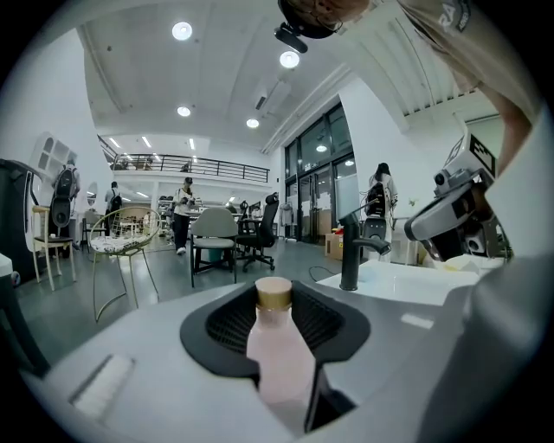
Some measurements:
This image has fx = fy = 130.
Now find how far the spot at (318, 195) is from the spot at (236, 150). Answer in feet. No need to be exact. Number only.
15
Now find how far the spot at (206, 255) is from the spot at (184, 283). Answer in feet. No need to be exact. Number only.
3
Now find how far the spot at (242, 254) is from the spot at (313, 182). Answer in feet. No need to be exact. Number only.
11
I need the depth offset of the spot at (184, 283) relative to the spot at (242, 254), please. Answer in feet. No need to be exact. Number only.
-4
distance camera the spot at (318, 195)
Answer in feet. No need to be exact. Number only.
14
